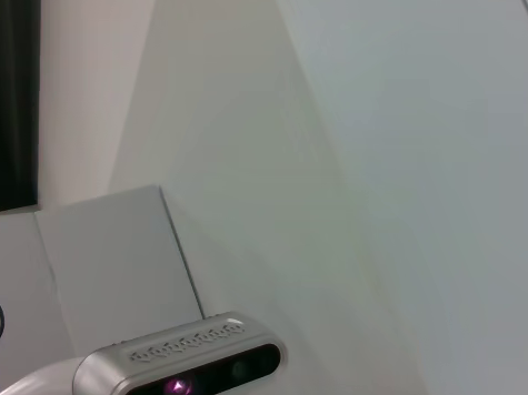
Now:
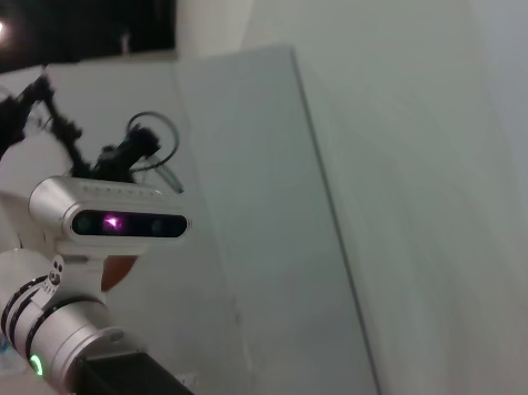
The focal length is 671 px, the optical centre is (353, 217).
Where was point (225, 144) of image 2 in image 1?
[95, 291]
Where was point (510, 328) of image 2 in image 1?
out of view
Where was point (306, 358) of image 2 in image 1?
out of view
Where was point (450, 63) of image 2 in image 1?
[315, 183]
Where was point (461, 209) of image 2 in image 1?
[344, 321]
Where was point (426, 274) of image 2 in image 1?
out of view
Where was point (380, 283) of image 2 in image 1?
out of view
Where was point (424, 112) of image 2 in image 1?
[296, 232]
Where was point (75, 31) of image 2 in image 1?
out of view
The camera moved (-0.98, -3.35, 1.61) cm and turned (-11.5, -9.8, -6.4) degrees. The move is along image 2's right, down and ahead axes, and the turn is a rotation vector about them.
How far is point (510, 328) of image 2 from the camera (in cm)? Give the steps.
Same point in image 1: out of view, so can't triangulate
Depth by eye ≈ 116.4 cm
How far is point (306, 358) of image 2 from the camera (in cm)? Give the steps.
Same point in image 1: out of view, so can't triangulate
Depth by eye ≈ 200.4 cm
